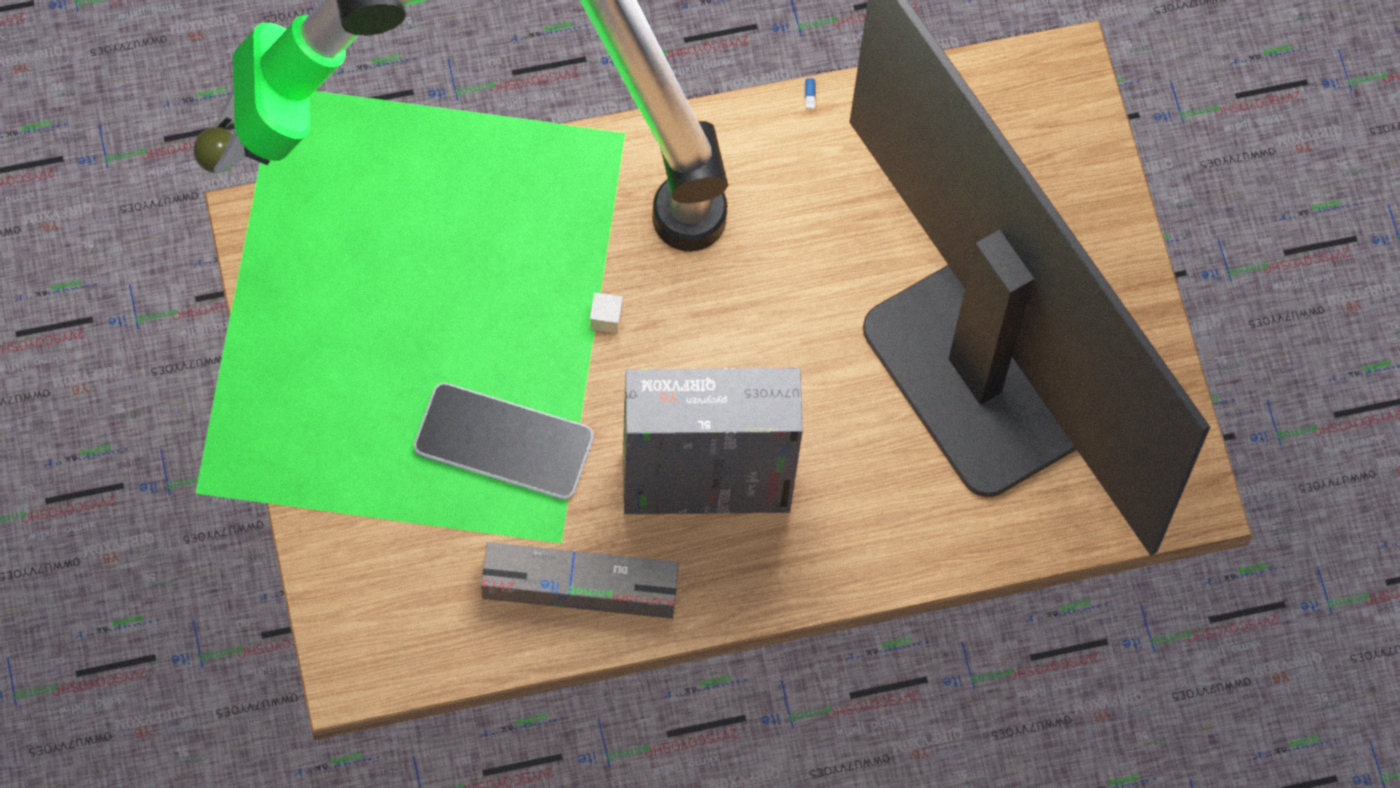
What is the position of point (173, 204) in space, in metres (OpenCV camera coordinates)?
(-0.638, -0.229, 4.686)

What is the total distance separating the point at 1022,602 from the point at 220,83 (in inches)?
46.10

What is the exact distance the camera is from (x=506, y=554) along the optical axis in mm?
3542

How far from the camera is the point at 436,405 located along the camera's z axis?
3626mm

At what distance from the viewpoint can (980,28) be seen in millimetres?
4809

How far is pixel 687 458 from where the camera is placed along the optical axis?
3467 millimetres

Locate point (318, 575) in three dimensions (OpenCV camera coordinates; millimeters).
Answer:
(-352, 167, 3570)

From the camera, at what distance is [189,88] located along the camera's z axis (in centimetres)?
474.5

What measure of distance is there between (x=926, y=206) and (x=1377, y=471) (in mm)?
1224

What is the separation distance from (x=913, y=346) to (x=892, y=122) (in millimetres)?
240

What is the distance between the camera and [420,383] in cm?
364.2

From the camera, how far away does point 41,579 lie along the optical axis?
450.4 centimetres

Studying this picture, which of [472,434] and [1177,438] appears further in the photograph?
[472,434]

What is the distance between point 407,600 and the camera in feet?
11.691

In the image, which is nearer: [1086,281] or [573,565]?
[1086,281]

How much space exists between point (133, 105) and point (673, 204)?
4.209ft

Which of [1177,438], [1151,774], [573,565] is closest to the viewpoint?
[1177,438]
